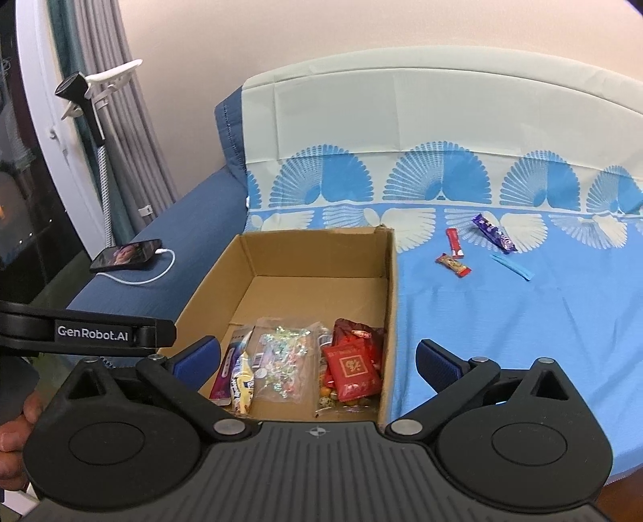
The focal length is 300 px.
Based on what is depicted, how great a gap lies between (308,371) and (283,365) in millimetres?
37

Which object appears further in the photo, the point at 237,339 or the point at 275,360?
the point at 237,339

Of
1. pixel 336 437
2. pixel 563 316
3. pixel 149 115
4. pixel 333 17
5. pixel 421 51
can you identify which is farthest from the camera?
pixel 149 115

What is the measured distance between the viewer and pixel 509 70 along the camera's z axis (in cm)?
50.8

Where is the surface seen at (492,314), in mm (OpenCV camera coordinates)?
(286, 75, 435)

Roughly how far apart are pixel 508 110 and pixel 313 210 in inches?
22.20

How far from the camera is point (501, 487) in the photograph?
0.03 metres

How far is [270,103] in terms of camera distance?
0.69 m

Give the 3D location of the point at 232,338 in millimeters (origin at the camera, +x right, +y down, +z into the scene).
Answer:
(-140, 111, 457)

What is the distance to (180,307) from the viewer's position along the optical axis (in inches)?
19.83

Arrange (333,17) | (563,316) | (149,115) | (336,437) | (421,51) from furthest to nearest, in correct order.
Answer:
(149,115)
(333,17)
(421,51)
(563,316)
(336,437)

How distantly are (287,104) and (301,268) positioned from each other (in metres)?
0.44

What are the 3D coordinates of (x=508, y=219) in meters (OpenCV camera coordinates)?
(0.453, -0.119, 0.614)

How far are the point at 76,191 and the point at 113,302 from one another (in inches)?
33.59

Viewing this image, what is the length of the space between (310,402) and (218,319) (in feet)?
0.68

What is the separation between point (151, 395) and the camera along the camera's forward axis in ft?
0.24

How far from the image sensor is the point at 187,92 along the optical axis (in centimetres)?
85.8

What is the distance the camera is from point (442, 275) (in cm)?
53.5

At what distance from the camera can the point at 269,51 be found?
2.406ft

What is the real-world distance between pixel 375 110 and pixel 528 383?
2.342ft

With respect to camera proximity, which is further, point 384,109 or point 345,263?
point 384,109

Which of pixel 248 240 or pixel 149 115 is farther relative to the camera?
pixel 149 115

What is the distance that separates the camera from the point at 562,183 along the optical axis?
0.57 meters
